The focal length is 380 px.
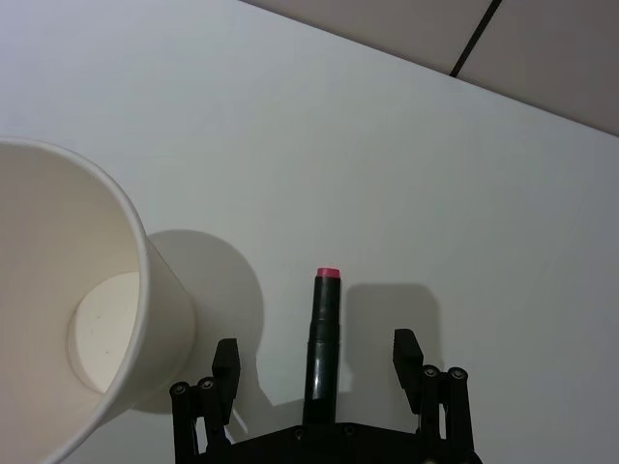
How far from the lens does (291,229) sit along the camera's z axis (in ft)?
0.749

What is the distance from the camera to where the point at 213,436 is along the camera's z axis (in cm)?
12.3

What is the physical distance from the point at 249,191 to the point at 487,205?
147mm

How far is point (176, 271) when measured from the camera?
0.222m

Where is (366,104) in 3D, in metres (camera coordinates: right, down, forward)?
(0.038, -0.082, 0.245)

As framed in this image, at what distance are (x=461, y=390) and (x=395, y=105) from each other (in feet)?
0.577

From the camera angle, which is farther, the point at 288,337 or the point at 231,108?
the point at 231,108

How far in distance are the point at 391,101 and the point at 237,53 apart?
108 mm

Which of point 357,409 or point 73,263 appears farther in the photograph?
point 357,409

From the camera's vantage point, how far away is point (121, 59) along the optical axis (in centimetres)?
25.4

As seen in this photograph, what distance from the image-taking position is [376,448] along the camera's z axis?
105 millimetres

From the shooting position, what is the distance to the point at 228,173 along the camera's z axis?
23.5cm

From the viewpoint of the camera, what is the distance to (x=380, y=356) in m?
0.211

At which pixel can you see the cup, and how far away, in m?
(162,313), 0.118 m

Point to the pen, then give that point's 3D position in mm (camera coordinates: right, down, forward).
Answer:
(326, 295), at (10, 34, 204)

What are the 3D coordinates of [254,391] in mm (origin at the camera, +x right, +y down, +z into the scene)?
(-28, 86, 206)

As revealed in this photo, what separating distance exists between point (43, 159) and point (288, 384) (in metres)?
0.158

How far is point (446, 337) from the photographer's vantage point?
0.215 meters

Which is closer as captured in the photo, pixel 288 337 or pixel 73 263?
pixel 73 263
